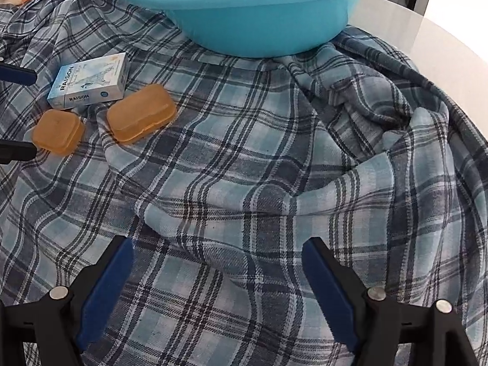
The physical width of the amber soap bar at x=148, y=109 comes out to two inches.
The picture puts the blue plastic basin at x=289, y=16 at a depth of seven inches.
